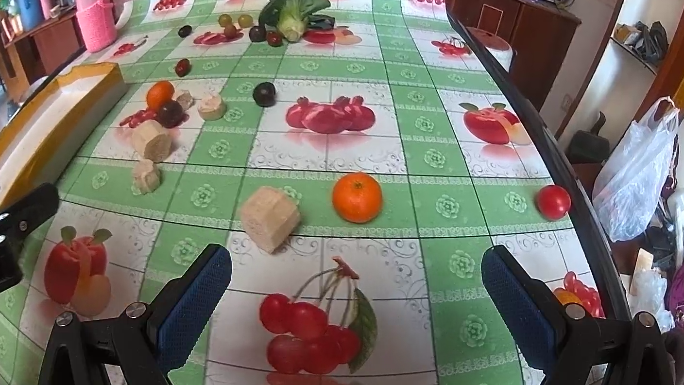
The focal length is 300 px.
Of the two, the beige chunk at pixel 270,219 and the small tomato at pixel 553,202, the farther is the small tomato.
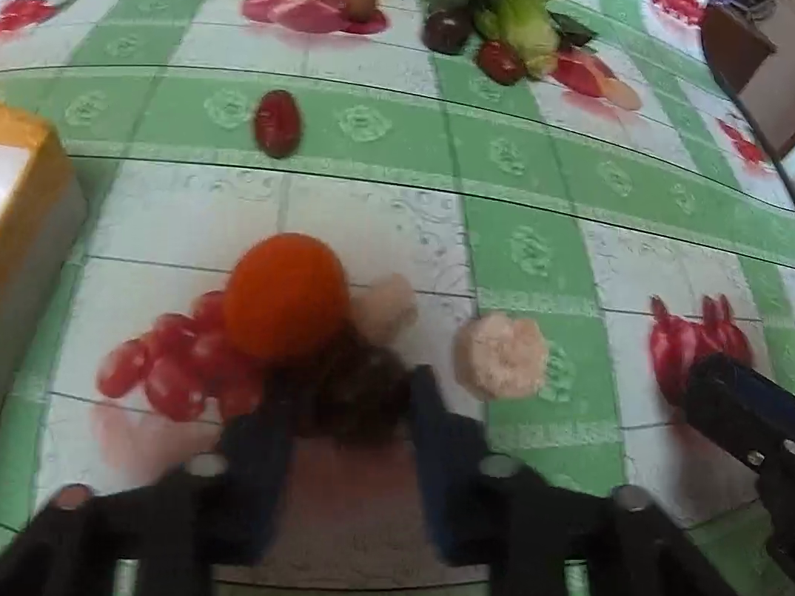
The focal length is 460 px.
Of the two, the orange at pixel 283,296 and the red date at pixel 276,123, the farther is the red date.
